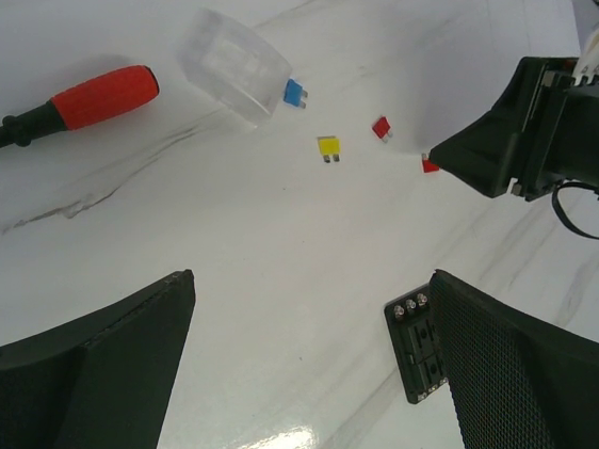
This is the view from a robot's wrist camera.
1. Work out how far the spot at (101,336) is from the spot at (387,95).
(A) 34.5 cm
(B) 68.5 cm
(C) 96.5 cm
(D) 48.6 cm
A
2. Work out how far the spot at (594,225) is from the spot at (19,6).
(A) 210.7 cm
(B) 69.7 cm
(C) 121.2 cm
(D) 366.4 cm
B
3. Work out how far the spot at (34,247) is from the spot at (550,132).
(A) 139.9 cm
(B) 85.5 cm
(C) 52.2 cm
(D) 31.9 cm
D
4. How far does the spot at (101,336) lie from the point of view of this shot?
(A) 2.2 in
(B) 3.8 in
B
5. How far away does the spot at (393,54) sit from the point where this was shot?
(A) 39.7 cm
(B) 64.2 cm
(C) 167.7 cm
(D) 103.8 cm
A
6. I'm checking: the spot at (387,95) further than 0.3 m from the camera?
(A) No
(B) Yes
B
